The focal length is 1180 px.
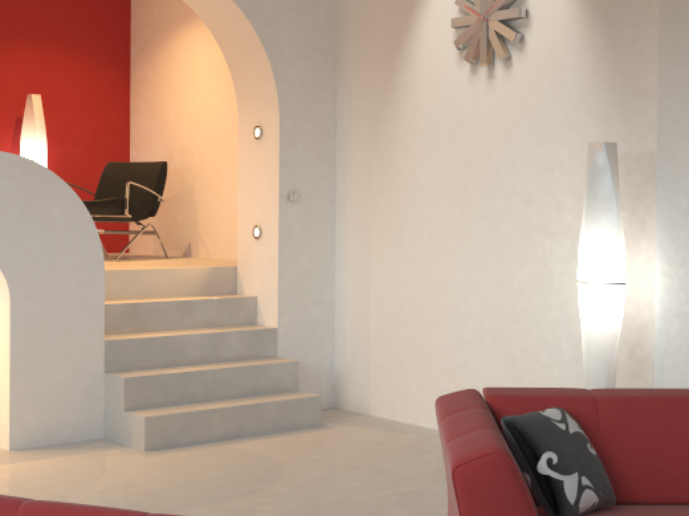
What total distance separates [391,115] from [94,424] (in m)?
2.76

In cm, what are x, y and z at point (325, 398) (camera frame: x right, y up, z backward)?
(-13, -100, -838)

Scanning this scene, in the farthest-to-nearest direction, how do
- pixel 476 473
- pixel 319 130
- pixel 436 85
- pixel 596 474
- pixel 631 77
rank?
pixel 319 130
pixel 436 85
pixel 631 77
pixel 596 474
pixel 476 473

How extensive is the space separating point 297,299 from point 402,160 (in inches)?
48.6

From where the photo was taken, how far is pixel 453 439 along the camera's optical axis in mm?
3923

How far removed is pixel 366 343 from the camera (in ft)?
26.7

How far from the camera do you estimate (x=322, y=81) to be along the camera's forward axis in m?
8.25

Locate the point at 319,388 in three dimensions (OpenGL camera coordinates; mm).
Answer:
(-171, -920, -8346)

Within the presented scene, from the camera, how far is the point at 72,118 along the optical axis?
33.8 feet

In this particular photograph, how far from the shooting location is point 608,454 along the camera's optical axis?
14.0 ft

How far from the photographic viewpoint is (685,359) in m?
5.87

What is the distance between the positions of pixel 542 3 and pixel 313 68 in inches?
77.1

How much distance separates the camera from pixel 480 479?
3.65 meters

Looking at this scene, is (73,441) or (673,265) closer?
(673,265)

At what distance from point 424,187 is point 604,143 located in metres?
1.85

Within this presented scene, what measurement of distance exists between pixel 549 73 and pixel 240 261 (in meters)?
2.77

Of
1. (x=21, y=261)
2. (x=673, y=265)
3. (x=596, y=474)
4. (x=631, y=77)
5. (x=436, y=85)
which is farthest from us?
(x=436, y=85)

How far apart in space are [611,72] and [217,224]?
4079 millimetres

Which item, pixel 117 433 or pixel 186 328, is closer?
pixel 117 433

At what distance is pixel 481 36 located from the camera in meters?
7.11

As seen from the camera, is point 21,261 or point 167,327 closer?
point 21,261

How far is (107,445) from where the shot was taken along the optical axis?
7.09 m

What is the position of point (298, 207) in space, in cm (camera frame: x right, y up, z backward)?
(-32, 36, -817)
